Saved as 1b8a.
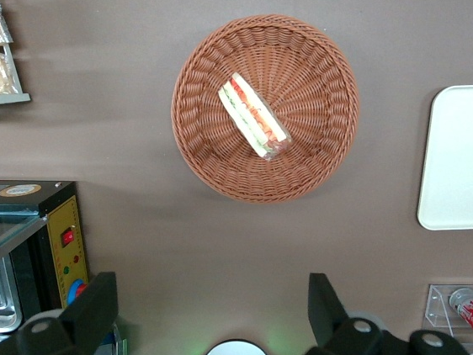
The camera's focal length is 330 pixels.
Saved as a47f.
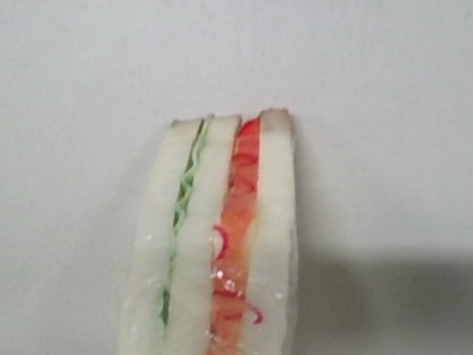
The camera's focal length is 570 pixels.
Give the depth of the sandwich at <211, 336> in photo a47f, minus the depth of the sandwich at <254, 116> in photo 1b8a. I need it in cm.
-31.7
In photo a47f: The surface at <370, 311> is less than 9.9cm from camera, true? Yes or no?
No.
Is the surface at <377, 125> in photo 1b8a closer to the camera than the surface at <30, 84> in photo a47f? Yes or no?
No.
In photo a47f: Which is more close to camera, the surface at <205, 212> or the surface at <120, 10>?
surface at <205, 212>
